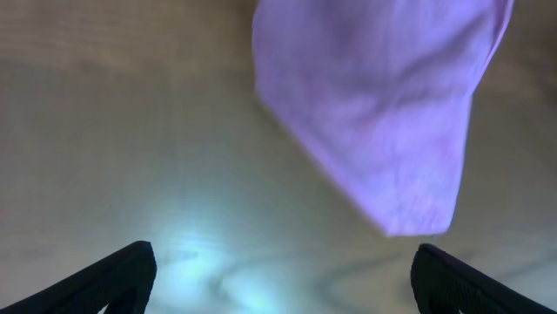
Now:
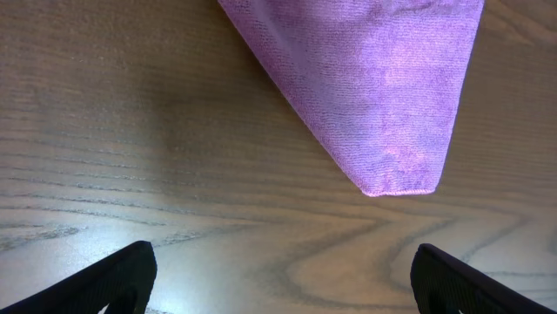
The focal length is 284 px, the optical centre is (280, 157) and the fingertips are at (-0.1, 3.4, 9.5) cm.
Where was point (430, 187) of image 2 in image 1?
[441, 226]
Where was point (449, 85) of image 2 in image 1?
[452, 146]
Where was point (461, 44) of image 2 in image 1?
[457, 116]
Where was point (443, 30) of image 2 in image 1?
[441, 108]
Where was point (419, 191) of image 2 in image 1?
[432, 230]
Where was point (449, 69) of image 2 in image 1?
[450, 135]
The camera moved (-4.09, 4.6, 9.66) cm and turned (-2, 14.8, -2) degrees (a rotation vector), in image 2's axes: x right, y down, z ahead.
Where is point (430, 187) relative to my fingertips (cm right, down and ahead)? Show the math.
Match in image 1: (441, 226)
Lens distortion: small
Corrected for the turn = (441, 226) rotated by (2, -14.8, 2) degrees = (352, 213)
Disparity in x = 352 - 430 = -78 px
Pixels from centre = 352 - 280 = 72 px
Depth = (focal length * move right - pixels from centre * move ahead) / disparity = (284 * (-4.09) - 72 * 9.66) / (-78) = (-1161.56 - 695.52) / (-78) = -1857.08 / (-78) = 23.8 cm
Right of the camera = (x - centre x) * depth / focal length = (430 - 280) * 23.8 / 284 = 12.6 cm
Down from the camera = (y - centre y) * depth / focal length = (187 - 157) * 23.8 / 284 = 2.5 cm
From the fingertips = (right, down, depth) - fingertips = (12.6, 2.5, 23.8) - (-0.1, 3.4, 9.5) = (12.7, -0.9, 14.3) cm
If I closed now, would that point be between the fingertips? no
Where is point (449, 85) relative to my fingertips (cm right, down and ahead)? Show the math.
Match in image 1: (452, 146)
Lens distortion: small
Corrected for the turn = (452, 146) rotated by (2, -14.8, 2) degrees = (364, 142)
Disparity in x = 364 - 449 = -85 px
Pixels from centre = 364 - 280 = 84 px
Depth = (focal length * move right - pixels from centre * move ahead) / disparity = (284 * (-4.09) - 84 * 9.66) / (-85) = (-1161.56 - 811.44) / (-85) = -1973 / (-85) = 23.2 cm
Right of the camera ~ 14.0 cm
Down from the camera ~ -6.0 cm
From the fingertips = (right, down, depth) - fingertips = (14.0, -6.0, 23.2) - (-0.1, 3.4, 9.5) = (14.1, -9.4, 13.7) cm
If I closed now, would that point be between the fingertips? no
